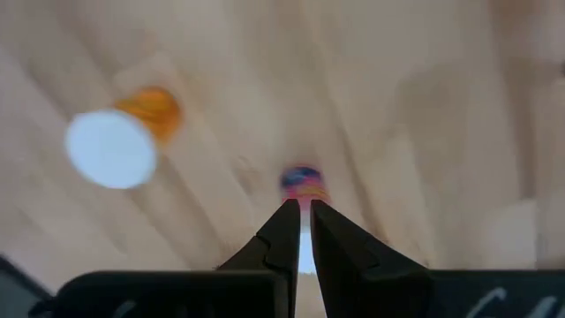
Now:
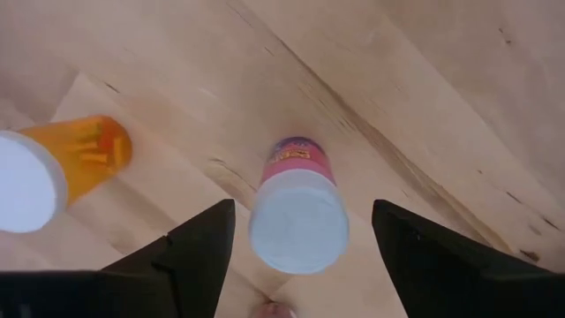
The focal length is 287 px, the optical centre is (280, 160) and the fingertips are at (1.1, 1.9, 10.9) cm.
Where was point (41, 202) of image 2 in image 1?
[136, 164]
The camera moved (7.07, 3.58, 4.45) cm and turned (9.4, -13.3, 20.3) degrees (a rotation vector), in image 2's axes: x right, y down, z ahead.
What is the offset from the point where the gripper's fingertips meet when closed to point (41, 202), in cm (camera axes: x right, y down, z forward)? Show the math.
In image 1: (136, 164)
Lens distortion: small
Corrected for the turn = (136, 164) rotated by (-9.4, 13.3, -20.3) degrees = (226, 245)
Parallax in x = 226 - 41 = 185 px
Pixels from centre = 226 - 280 = -54 px
Depth = (focal length · move right - pixels from centre · move ahead) / parallax = (287 · 7.07 - (-54) · 4.45) / 185 = (2029.09 - (-240.3)) / 185 = 2269.39 / 185 = 12.3 cm
Right of the camera ≈ -10.4 cm
Down from the camera ≈ 1.8 cm
Offset = (right, down, depth) - fingertips = (-10.4, 1.8, 12.3) - (1.1, 1.9, 10.9) = (-11.5, -0.1, 1.4) cm
Is that point where the fingertips would close? no
